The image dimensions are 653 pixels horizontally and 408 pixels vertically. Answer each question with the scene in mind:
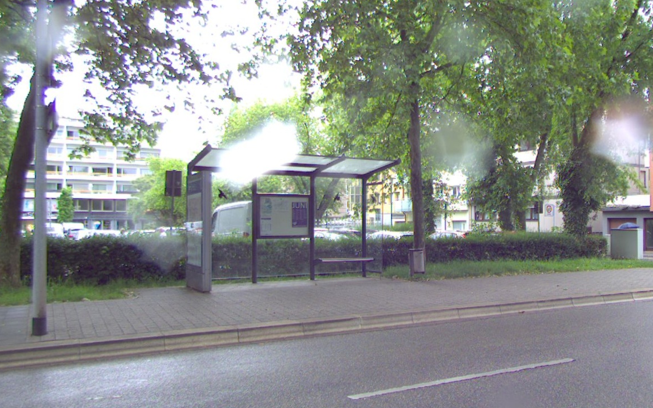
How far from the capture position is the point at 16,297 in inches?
382

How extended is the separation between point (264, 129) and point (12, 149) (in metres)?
29.3

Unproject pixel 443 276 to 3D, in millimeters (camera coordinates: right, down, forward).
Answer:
(2882, 1712, 13352)

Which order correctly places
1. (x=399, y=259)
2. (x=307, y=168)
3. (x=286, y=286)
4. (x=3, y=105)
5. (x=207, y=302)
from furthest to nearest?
(x=3, y=105)
(x=399, y=259)
(x=307, y=168)
(x=286, y=286)
(x=207, y=302)

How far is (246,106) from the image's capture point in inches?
1624

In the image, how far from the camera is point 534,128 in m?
29.3

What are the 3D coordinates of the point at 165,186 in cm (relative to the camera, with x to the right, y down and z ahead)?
(-418, -44, 1461)

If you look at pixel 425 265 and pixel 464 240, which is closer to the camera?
pixel 425 265

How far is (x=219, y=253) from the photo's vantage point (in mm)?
14534

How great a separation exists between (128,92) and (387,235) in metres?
8.67

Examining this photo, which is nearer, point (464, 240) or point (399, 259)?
point (399, 259)

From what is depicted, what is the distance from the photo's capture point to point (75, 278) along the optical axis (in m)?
12.9

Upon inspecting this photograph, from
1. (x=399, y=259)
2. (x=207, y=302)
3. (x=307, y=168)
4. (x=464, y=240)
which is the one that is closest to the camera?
(x=207, y=302)

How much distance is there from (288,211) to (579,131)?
1286cm

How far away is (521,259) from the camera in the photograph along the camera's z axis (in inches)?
644

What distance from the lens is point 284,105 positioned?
43613 mm

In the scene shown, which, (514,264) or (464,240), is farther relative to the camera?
(464,240)

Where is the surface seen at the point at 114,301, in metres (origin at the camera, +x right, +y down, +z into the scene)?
(-3.56, 1.59, 9.48)

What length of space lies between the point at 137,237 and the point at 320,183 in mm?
33481

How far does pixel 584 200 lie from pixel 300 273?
42.7ft

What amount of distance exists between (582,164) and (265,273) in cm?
1302

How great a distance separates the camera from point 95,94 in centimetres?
1576

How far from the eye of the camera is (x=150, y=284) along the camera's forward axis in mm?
11768
